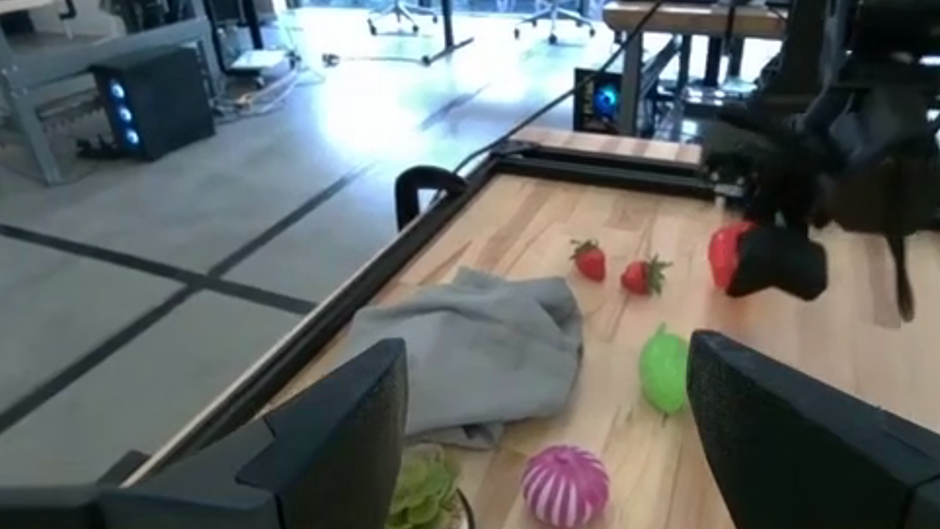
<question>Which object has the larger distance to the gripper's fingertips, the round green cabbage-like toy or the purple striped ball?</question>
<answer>The round green cabbage-like toy</answer>
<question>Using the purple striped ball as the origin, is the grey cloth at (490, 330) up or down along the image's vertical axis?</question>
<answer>Up</answer>
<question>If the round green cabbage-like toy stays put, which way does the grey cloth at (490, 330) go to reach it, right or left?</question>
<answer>Right</answer>
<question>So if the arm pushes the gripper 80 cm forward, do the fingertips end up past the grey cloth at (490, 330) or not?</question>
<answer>Yes</answer>
